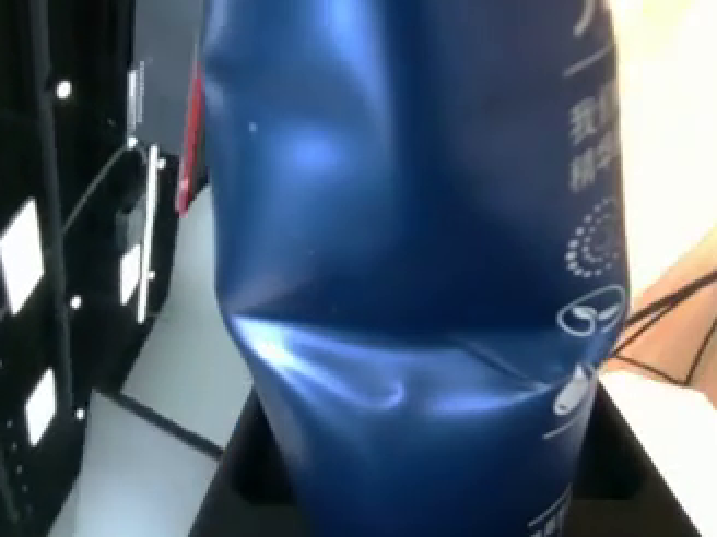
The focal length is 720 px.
### I'm trying to figure out if pixel <272, 204> or pixel <38, 254> is closer to the camera. Which?
(1) pixel <38, 254> (2) pixel <272, 204>
(2)

### What's the range from the camera to the blue tube at <407, 228>?
(1) 0.03 metres (2) 0.05 metres
(2)

### what is distance of pixel <49, 49> to the camera
(1) 1.74 metres (2) 2.55 metres (3) 1.19 metres (4) 3.72 metres
(4)

### What's the range from the camera to pixel <49, 370>?
(1) 6.73 metres (2) 4.47 metres (3) 1.97 metres (4) 2.97 metres
(2)

### Find out if pixel <5, 153> is farther than 1.6 metres from the camera
(1) Yes (2) No
(1)

### Find the depth of pixel <3, 138>.
(1) 3.62 metres (2) 17.32 metres (3) 1.66 metres (4) 7.92 metres
(1)

### Along the viewing direction, how far away is pixel <123, 535>?
(1) 0.33 metres (2) 3.50 metres (3) 1.59 metres (4) 0.73 metres
(4)

